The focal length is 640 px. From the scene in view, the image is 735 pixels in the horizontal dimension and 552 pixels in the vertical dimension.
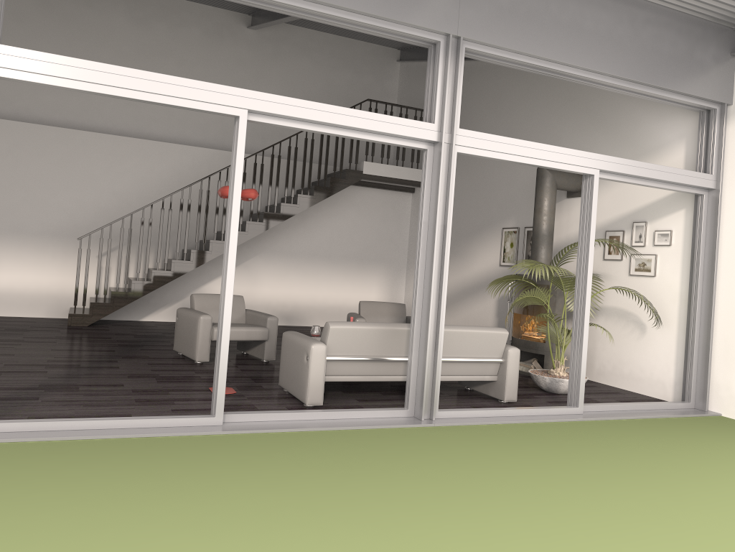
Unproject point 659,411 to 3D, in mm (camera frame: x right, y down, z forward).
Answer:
(2788, 1528, 6078)

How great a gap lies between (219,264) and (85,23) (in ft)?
15.7

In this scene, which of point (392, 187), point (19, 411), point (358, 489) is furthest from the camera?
point (392, 187)

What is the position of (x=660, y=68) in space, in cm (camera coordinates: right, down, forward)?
(274, -171, 595)

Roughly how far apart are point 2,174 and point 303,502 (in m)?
8.74

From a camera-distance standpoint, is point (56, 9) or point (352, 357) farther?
point (56, 9)

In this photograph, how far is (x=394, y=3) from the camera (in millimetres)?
4830

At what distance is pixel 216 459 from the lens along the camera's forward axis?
3.72 metres

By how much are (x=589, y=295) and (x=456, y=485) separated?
2750 millimetres

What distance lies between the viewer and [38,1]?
1078 centimetres

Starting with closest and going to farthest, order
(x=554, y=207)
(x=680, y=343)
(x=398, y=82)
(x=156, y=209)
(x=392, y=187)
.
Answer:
1. (x=680, y=343)
2. (x=554, y=207)
3. (x=156, y=209)
4. (x=392, y=187)
5. (x=398, y=82)

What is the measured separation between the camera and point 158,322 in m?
10.5

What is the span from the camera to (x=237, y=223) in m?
4.42

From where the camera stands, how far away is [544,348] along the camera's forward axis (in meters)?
7.67

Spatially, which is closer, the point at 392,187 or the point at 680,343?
the point at 680,343

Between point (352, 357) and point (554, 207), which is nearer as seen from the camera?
point (352, 357)

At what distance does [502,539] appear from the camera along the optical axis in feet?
9.52

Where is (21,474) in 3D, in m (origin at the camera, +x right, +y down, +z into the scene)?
(-1.77, 1.14, 3.26)

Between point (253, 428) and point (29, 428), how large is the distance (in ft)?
4.55

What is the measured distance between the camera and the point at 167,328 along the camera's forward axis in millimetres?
9840

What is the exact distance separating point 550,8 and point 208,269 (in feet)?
24.4

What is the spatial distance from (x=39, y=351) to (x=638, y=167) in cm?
645

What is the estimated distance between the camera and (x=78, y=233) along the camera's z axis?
1015 centimetres
